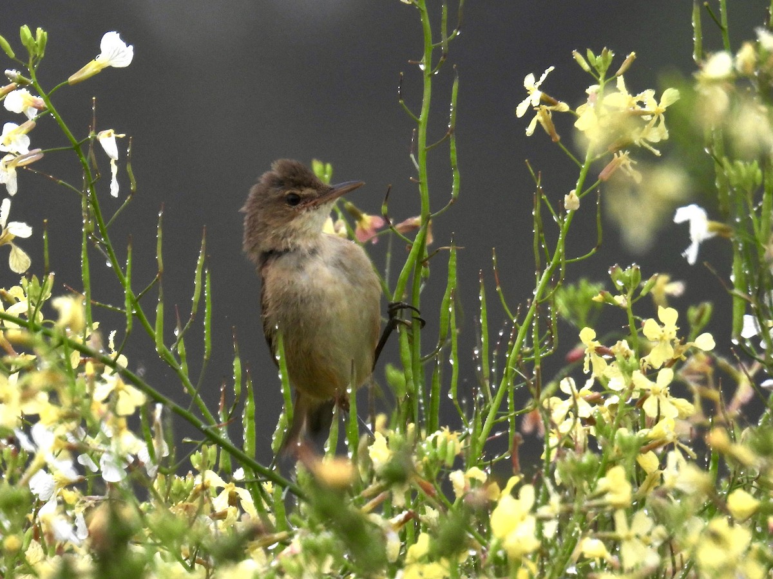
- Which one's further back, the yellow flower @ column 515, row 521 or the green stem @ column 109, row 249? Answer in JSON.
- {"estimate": "green stem"}
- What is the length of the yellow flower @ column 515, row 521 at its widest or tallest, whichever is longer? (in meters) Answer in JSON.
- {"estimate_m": 0.024}
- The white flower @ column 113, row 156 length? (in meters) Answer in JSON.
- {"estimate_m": 0.027}
